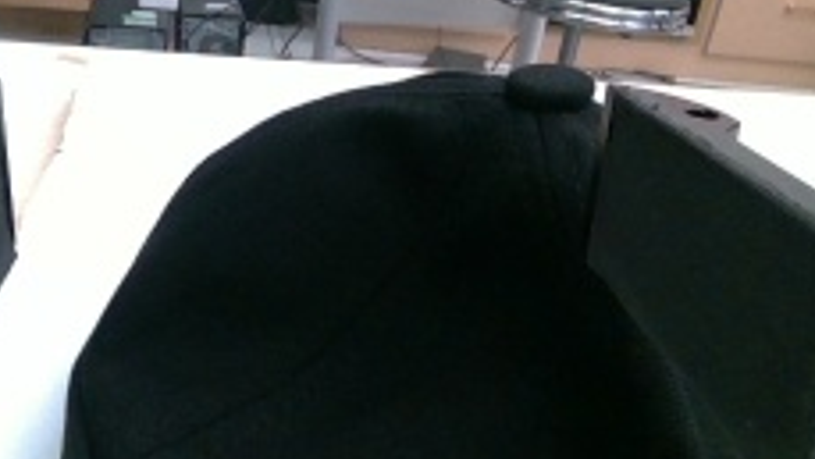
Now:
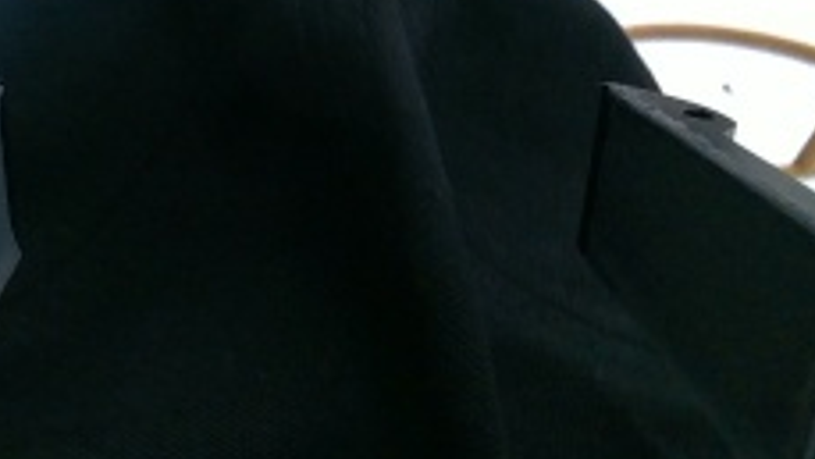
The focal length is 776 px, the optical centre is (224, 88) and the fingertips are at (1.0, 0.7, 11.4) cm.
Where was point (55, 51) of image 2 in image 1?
[308, 201]
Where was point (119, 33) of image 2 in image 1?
[361, 193]
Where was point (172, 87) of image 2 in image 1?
[401, 239]
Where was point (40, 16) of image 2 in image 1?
[298, 173]
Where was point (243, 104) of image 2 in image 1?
[463, 257]
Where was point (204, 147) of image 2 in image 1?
[425, 291]
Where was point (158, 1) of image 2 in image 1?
[396, 171]
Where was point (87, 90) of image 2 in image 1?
[331, 235]
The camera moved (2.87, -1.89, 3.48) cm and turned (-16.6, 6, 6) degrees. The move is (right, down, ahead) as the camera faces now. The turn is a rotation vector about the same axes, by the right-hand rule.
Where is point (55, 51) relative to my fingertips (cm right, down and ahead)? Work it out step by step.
Same point in image 1: (308, 201)
Lens distortion: small
Corrected for the turn = (308, 201) rotated by (16.6, -6, -6) degrees = (226, -30)
Shift in x = 226 - 55 = 171 px
Pixels from centre = 226 - 224 = 2 px
Depth = (focal length * move right - pixels from centre * move ahead) / shift = (776 * 2.87 - 2 * 3.48) / 171 = (2227.12 - 6.96) / 171 = 2220.16 / 171 = 13.0 cm
Right of the camera = (x - centre x) * depth / focal length = (55 - 224) * 13.0 / 776 = -2.8 cm
Down from the camera = (y - centre y) * depth / focal length = (51 - 88) * 13.0 / 776 = -0.6 cm
Offset = (right, down, depth) - fingertips = (-2.8, -0.6, 13.0) - (1.0, 0.7, 11.4) = (-3.8, -1.3, 1.6) cm
Between the fingers? no
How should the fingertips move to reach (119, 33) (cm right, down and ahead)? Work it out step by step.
Same point in image 1: (361, 193)
Lens distortion: small
Corrected for the turn = (361, 193) rotated by (16.6, -6, -6) degrees = (277, -44)
Shift in x = 277 - 119 = 158 px
Pixels from centre = 277 - 224 = 53 px
Depth = (focal length * move right - pixels from centre * move ahead) / shift = (776 * 2.87 - 53 * 3.48) / 158 = (2227.12 - 184.44) / 158 = 2042.68 / 158 = 12.9 cm
Right of the camera = (x - centre x) * depth / focal length = (119 - 224) * 12.9 / 776 = -1.7 cm
Down from the camera = (y - centre y) * depth / focal length = (33 - 88) * 12.9 / 776 = -0.9 cm
Offset = (right, down, depth) - fingertips = (-1.7, -0.9, 12.9) - (1.0, 0.7, 11.4) = (-2.7, -1.6, 1.5) cm
Between the fingers? no
